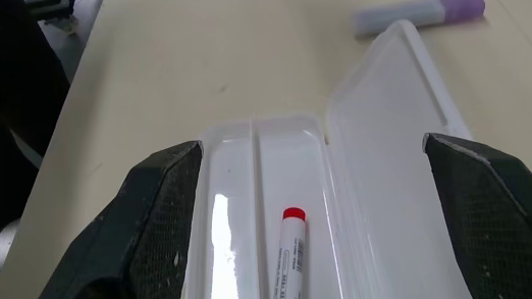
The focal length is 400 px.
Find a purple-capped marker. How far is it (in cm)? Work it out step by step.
Pixel: (461, 6)
Edge pixels: (354, 24), (484, 3)
Size in the image = √((484 - 354)² + (24 - 3)²) = 132 px
Real size ≈ 11.1 cm
Depth = focal length · real size / size in the image = 400 · 11.1 / 132 = 33.6 cm
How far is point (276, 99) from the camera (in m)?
0.311
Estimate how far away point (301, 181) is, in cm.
25.9
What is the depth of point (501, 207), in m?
0.070
